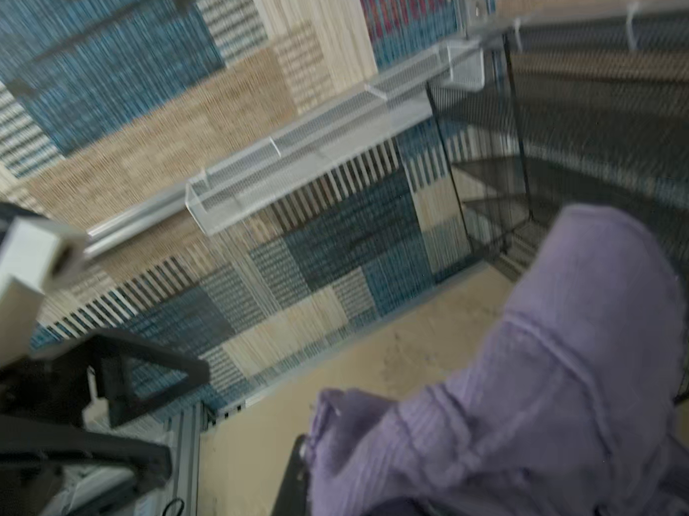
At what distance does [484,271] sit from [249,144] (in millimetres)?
510

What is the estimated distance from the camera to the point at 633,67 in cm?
37.6

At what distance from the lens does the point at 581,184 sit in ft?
1.690

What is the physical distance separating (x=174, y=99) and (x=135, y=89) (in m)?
0.049

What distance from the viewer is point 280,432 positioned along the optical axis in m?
0.596

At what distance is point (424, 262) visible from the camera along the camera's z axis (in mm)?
748

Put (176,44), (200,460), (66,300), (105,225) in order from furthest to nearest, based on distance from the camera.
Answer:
(200,460), (66,300), (105,225), (176,44)

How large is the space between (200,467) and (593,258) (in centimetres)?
71.5

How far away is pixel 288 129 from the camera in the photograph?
509mm

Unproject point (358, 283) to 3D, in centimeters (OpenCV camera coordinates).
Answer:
(2.7, 5.2, 71.7)

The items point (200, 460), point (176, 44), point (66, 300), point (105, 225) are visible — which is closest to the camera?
point (176, 44)

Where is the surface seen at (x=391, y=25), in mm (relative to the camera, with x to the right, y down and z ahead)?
(68, -328, 522)

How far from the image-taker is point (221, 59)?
1.521ft

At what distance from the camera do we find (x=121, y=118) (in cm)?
45.2

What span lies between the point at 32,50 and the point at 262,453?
2.096 ft

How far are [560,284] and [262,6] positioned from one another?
1.713 ft

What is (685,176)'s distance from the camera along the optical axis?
38.7cm

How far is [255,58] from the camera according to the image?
477mm

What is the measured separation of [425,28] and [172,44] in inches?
14.82

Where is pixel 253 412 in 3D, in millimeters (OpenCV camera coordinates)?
(-184, 288, 651)

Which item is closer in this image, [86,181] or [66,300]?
[86,181]

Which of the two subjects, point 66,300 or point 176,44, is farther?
point 66,300
